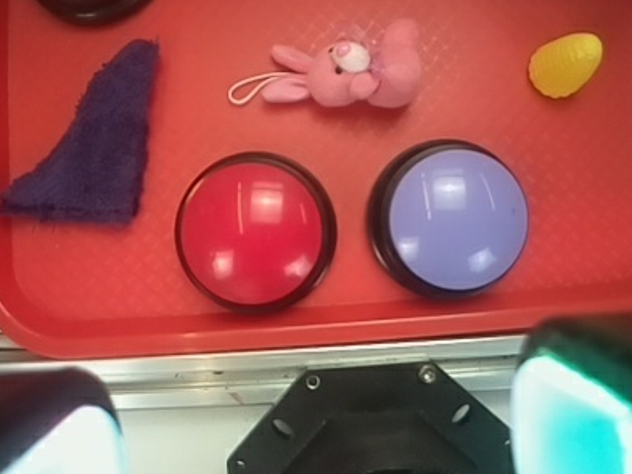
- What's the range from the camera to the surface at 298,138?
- 30.7 centimeters
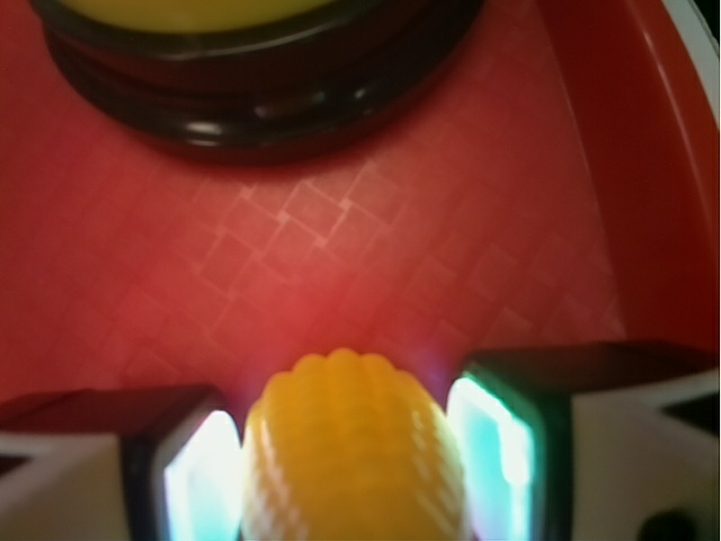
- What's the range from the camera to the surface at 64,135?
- 8.8 centimeters
